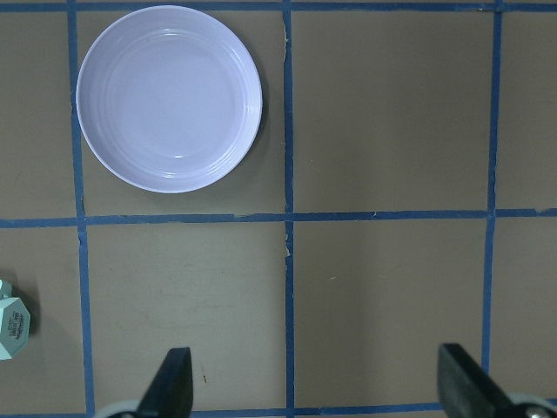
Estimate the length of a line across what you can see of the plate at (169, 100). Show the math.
Real size ≈ 20.5 cm
Edge pixels: (77, 99), (261, 99)
Apparent size = 261 - 77 = 184 px
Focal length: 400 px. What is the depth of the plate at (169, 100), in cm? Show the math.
Distance from the camera = focal length × real size / apparent size = 400 × 20.5 / 184 = 44.6 cm
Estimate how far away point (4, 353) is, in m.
0.44
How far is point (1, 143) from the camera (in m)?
0.46
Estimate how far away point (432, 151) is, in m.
0.48
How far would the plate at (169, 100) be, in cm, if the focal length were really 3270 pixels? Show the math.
Distance from the camera = focal length × real size / apparent size = 3270 × 20.5 / 184 = 364.3 cm
